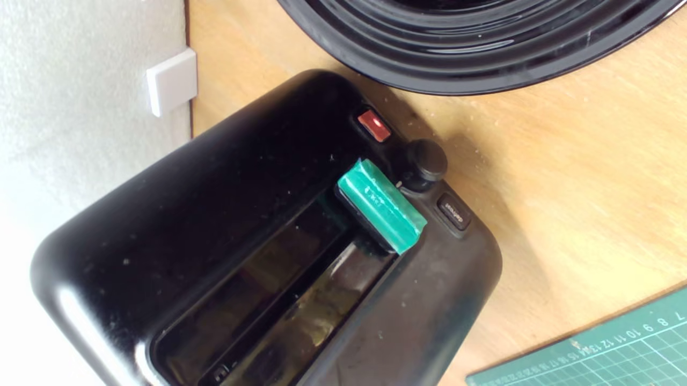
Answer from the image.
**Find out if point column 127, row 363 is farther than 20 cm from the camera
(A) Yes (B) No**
B

